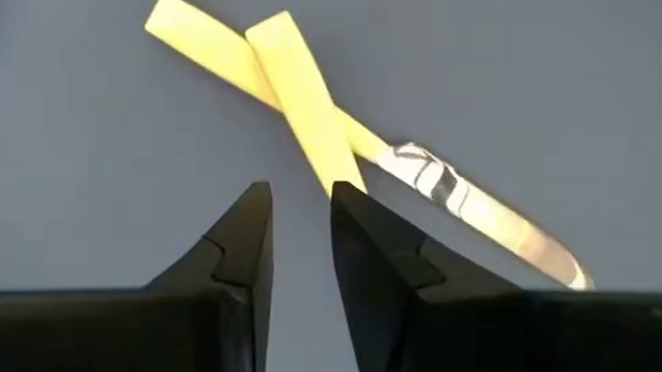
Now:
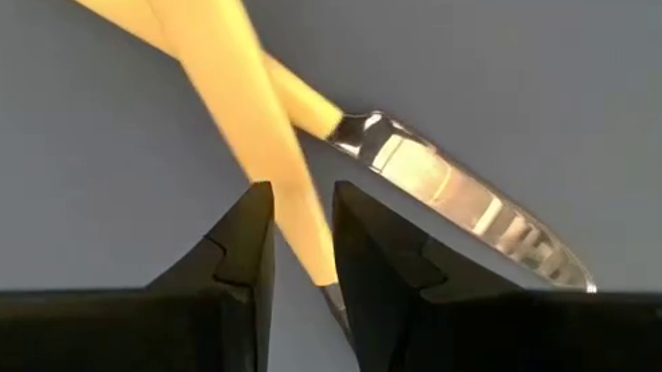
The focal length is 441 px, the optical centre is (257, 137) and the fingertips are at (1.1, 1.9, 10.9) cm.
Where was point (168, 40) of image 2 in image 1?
[278, 100]
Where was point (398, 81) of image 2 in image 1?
[431, 120]
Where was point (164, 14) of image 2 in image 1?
[275, 83]
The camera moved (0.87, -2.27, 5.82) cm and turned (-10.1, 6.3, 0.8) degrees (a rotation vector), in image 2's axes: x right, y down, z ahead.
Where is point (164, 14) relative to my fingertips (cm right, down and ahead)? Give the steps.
In image 1: (275, 83)
Lens distortion: small
Without the rotation = (275, 83) rotated by (10.1, -6.3, -0.8) degrees = (225, 1)
Parallax in x = 225 − 164 = 61 px
Pixels from centre = 225 − 257 = -32 px
Depth = (focal length × move right − pixels from centre × move ahead) / parallax = (441 × 0.87 − (-32) × 5.82) / 61 = (383.67 − (-186.24)) / 61 = 569.91 / 61 = 9.3 cm
Right of the camera = (x − centre x) × depth / focal length = (164 − 257) × 9.3 / 441 = -2.0 cm
Down from the camera = (y − centre y) × depth / focal length = (14 − 137) × 9.3 / 441 = -2.6 cm
From the fingertips = (right, down, depth) − fingertips = (-2.0, -2.6, 9.3) − (1.1, 1.9, 10.9) = (-3.1, -4.5, -1.6) cm
Would the fingertips close on that exact spot? no
